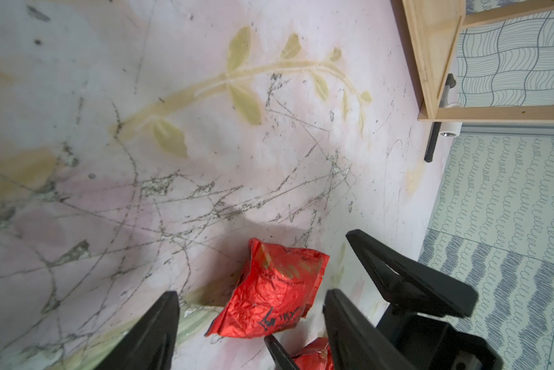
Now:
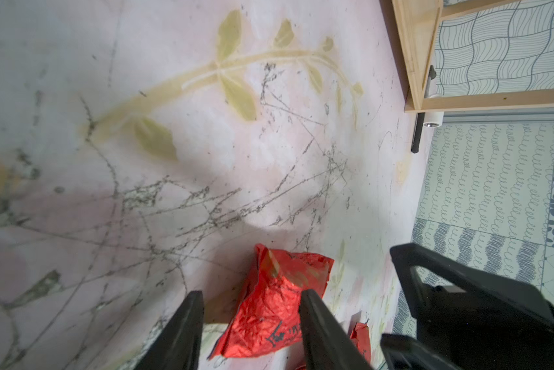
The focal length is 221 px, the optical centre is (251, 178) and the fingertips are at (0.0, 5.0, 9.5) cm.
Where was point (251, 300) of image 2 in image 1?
[244, 287]
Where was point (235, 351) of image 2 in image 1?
[230, 331]
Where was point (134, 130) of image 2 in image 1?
[152, 130]
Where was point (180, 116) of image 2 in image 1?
[192, 119]
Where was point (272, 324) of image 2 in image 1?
[264, 310]
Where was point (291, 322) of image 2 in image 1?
[282, 309]
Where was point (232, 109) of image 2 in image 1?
[238, 114]
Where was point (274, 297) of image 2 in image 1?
[266, 286]
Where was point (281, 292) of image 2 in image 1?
[272, 282]
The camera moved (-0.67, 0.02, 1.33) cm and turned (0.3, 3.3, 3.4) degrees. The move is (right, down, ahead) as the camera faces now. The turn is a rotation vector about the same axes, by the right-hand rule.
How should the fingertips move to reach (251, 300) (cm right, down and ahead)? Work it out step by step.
In image 1: (244, 287)
Lens distortion: small
Corrected for the turn = (244, 287) rotated by (-0.3, -3.3, -3.4) degrees = (238, 289)
Shift in x = 238 − 251 = -13 px
Pixels from centre = 238 − 251 = -13 px
Depth = (focal length × move right − pixels from centre × move ahead) / shift = (221 × (-0.67) − (-13) × 1.33) / (-13) = (-148.07 − (-17.29)) / (-13) = -130.78 / (-13) = 10.1 cm
Right of the camera ≈ 0.0 cm
Down from the camera ≈ 5.2 cm
From the fingertips = (right, down, depth) − fingertips = (0.0, 5.2, 10.1) − (0.0, 5.0, 9.5) = (0.0, 0.2, 0.6) cm
If I closed now, would that point be between the fingertips? yes
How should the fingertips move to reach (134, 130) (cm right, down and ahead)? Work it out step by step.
In image 1: (152, 130)
Lens distortion: small
Corrected for the turn = (152, 130) rotated by (-0.3, -3.3, -3.4) degrees = (134, 136)
Shift in y = 136 − 130 = 6 px, too small to triangulate
Depth ≈ 8.1 cm
Right of the camera ≈ -4.3 cm
Down from the camera ≈ -1.6 cm
From the fingertips = (right, down, depth) − fingertips = (-4.3, -1.6, 8.1) − (0.0, 5.0, 9.5) = (-4.3, -6.6, -1.4) cm
If I closed now, would that point be between the fingertips? no
